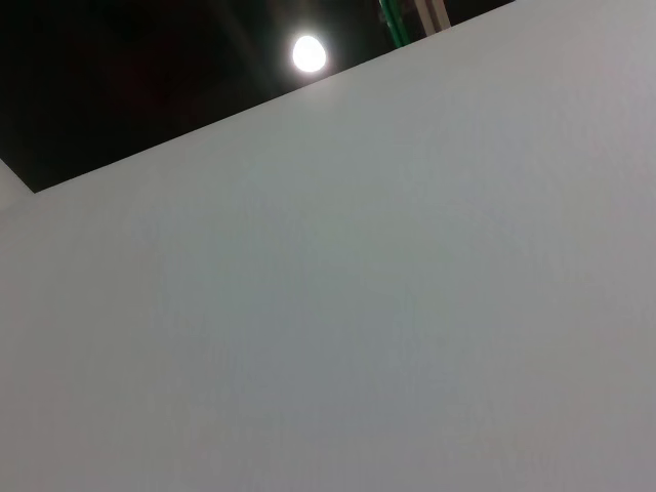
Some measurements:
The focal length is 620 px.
<question>The ceiling lamp @ (309, 53): how wide?</question>
<answer>approximately 18 centimetres</answer>
<question>Judging from the image, how far is the ceiling lamp @ (309, 53) from the plain pale panel @ (410, 309)?</question>
<answer>approximately 277 centimetres</answer>
